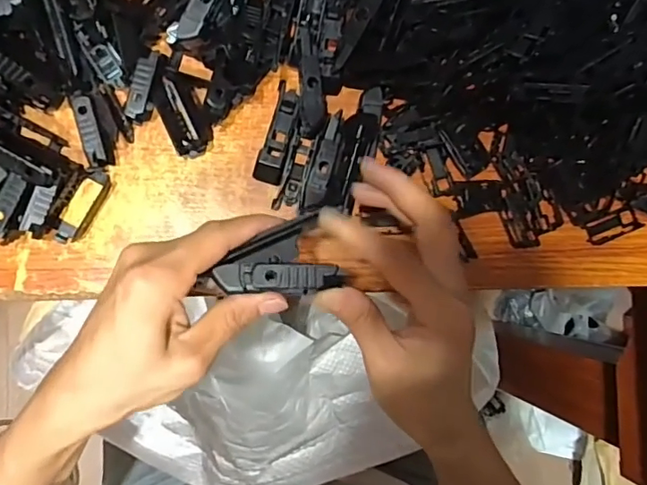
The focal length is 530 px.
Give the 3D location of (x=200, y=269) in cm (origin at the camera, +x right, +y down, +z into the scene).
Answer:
(-5.6, 1.2, 24.0)

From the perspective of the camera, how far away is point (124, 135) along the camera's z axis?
348 mm

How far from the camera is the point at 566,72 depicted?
1.031 ft

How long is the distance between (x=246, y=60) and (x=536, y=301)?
2.471 ft

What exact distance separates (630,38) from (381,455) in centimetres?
29.6

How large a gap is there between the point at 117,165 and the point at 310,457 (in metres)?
0.238

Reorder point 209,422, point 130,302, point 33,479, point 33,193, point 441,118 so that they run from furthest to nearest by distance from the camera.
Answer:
point 209,422, point 441,118, point 33,193, point 33,479, point 130,302

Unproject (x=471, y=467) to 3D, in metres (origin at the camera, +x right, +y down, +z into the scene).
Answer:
(0.082, 0.125, 0.294)

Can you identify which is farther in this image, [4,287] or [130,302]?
[4,287]

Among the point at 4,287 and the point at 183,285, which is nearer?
the point at 183,285

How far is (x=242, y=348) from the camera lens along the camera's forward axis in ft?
1.920

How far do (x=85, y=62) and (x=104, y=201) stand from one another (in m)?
0.088

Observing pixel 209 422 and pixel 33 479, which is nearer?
pixel 33 479

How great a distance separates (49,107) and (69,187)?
5.4 centimetres

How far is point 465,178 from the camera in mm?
365

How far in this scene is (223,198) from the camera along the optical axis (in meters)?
0.355

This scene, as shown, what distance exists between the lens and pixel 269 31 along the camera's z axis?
34.4cm

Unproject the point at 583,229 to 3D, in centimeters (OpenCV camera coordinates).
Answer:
(18.4, -0.9, 37.8)

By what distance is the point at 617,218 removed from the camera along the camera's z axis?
38.1 centimetres

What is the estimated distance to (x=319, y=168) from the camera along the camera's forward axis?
348 mm

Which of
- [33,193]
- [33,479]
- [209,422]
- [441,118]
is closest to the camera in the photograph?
[33,479]

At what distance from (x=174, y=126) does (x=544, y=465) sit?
0.929 m

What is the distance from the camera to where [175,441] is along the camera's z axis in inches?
14.74
